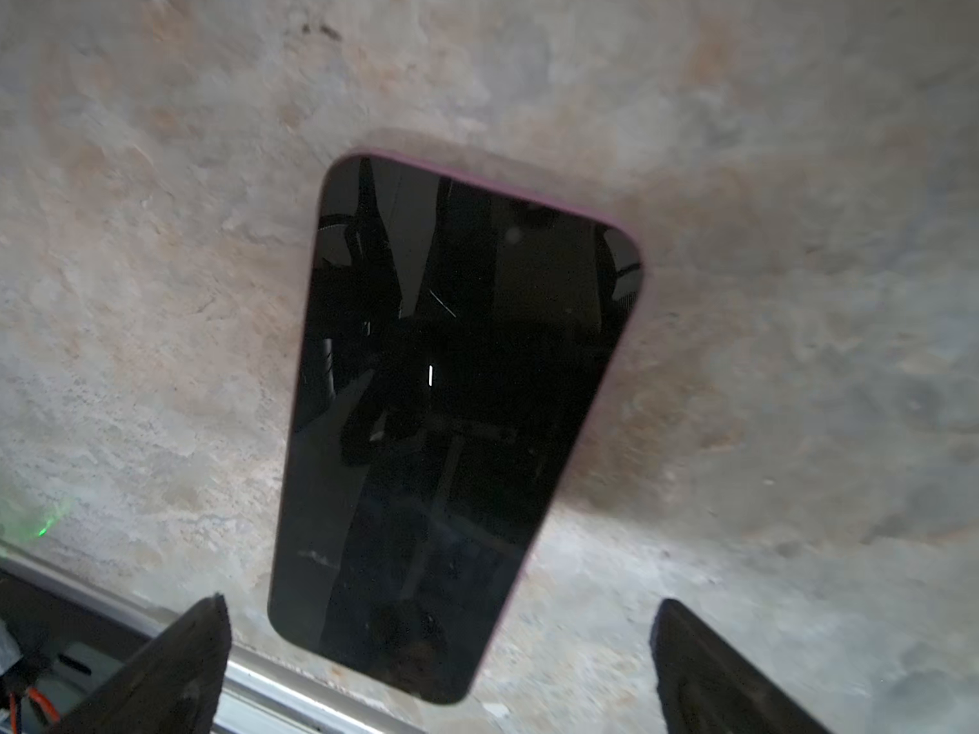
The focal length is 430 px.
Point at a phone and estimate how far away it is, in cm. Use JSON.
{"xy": [456, 415], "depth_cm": 11.3}
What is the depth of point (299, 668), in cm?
16.4
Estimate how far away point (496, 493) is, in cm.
11.8
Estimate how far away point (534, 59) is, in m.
0.088
